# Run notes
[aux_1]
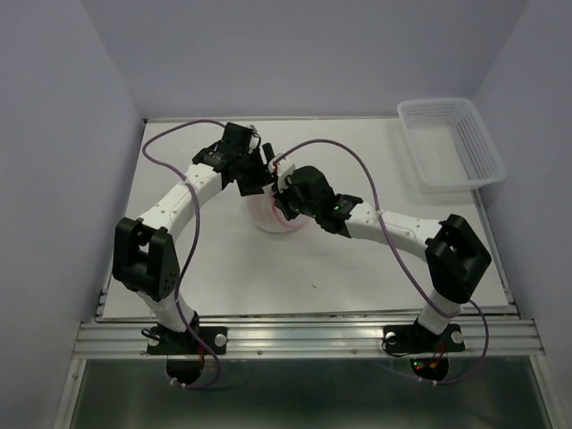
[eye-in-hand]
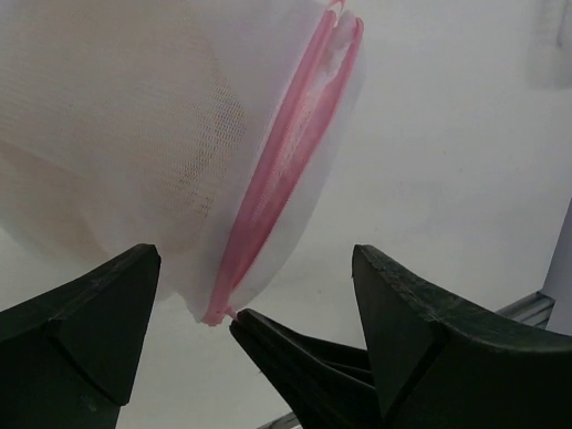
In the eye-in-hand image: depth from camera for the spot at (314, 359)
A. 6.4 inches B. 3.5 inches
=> A
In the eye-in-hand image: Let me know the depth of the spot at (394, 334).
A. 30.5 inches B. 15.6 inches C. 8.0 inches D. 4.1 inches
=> D
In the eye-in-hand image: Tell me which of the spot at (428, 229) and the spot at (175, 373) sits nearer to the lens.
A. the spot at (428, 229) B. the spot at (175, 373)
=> B
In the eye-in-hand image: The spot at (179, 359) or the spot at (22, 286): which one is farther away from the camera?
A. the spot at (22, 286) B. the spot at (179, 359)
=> B
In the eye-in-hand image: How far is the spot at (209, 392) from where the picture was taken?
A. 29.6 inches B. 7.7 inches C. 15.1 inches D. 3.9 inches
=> C
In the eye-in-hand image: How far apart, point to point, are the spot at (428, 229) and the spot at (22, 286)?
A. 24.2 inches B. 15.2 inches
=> B
